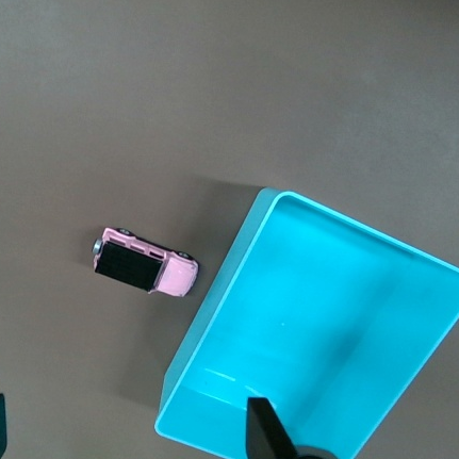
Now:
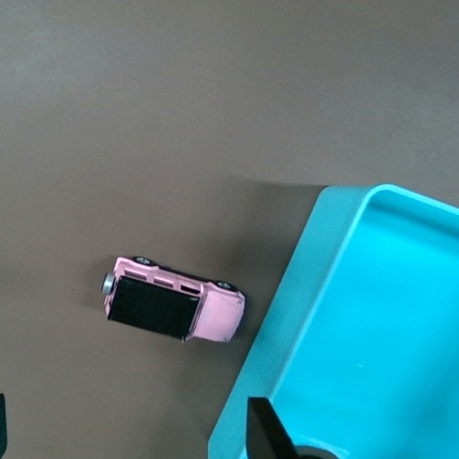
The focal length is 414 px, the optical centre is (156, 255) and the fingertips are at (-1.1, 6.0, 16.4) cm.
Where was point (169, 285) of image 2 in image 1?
[141, 250]
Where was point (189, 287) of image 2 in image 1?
[155, 253]
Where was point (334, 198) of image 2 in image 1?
[264, 197]
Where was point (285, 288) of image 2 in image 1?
[227, 260]
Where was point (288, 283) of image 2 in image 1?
[229, 257]
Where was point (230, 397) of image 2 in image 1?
[183, 341]
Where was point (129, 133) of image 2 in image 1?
[120, 136]
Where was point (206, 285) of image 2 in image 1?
[168, 253]
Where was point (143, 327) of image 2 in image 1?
[120, 280]
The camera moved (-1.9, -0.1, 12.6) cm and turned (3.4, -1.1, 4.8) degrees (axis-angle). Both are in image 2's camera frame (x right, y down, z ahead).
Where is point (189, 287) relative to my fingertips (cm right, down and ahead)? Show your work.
Match in image 1: (155, 253)
Lens distortion: small
With the camera's turn undone = (155, 253) rotated by (-3.4, 1.1, -4.8) degrees = (164, 277)
Disparity in x = 164 - 189 = -25 px
Pixels from centre = 164 - 156 = 8 px
Depth = (focal length · move right - pixels from centre · move ahead) / disparity = (414 · (-1.9) - 8 · 12.6) / (-25) = (-786.6 - 100.8) / (-25) = -887.4 / (-25) = 35.5 cm
Right of the camera = (x - centre x) · depth / focal length = (189 - 156) · 35.5 / 414 = 2.8 cm
Down from the camera = (y - centre y) · depth / focal length = (287 - 255) · 35.5 / 414 = 2.7 cm
Offset = (right, down, depth) - fingertips = (2.8, 2.7, 35.5) - (-1.1, 6.0, 16.4) = (3.9, -3.3, 19.1) cm
Would the fingertips close on that exact spot? no
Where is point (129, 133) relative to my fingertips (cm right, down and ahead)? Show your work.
Match in image 1: (120, 136)
Lens distortion: small
With the camera's turn undone = (120, 136) rotated by (-3.4, 1.1, -4.8) degrees = (120, 165)
Disparity in y = 165 - 133 = 32 px
Pixels from centre = 165 - 255 = -90 px
Depth = (focal length · move down - pixels from centre · move ahead) / disparity = (414 · (-0.1) - (-90) · 12.6) / 32 = (-41.4 - (-1134)) / 32 = 1092.6 / 32 = 34.1 cm
Right of the camera = (x - centre x) · depth / focal length = (129 - 156) · 34.1 / 414 = -2.2 cm
Down from the camera = (y - centre y) · depth / focal length = (133 - 255) · 34.1 / 414 = -10.0 cm
Offset = (right, down, depth) - fingertips = (-2.2, -10.0, 34.1) - (-1.1, 6.0, 16.4) = (-1.1, -16.0, 17.7) cm
Would the fingertips close on that exact spot? no
